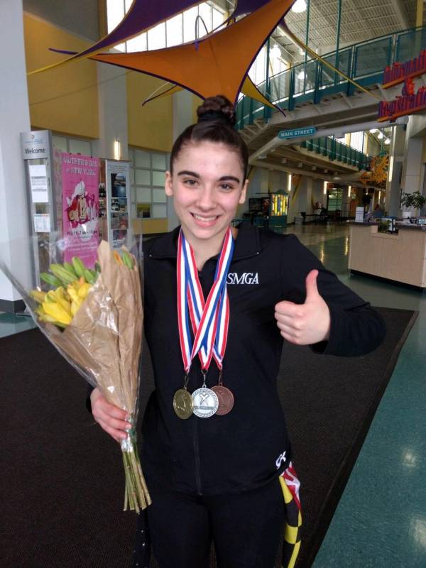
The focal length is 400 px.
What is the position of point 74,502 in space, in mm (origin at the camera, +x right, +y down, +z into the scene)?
(-702, 1104, 2010)

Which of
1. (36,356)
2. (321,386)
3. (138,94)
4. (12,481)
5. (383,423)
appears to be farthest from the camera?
(138,94)

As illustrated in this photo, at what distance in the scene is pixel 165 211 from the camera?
1501 centimetres

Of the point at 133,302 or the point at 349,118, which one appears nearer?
the point at 133,302

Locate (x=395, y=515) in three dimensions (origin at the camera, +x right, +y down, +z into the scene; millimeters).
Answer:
(860, 1095, 1878)

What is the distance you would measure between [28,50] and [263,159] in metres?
13.3

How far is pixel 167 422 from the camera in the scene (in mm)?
1013

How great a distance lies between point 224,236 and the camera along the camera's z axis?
3.51 ft

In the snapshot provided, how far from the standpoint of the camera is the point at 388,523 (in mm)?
1838

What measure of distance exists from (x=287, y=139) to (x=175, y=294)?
14572mm

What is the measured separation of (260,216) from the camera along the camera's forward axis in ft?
71.3

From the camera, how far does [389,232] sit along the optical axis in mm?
7074

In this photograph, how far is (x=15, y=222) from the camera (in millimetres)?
5230

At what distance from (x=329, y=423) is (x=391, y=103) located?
9731 millimetres

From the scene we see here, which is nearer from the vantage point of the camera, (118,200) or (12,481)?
(12,481)

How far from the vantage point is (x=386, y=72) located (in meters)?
9.82

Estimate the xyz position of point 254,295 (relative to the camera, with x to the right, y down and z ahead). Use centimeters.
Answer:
(11, 3, 101)

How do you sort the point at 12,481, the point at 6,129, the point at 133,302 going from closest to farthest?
the point at 133,302, the point at 12,481, the point at 6,129

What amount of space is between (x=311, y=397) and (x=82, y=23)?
1157 centimetres

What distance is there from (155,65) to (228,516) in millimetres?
8281

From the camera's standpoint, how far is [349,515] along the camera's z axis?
1899mm

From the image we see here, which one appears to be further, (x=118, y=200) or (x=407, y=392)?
(x=118, y=200)

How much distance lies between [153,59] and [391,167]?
13867mm
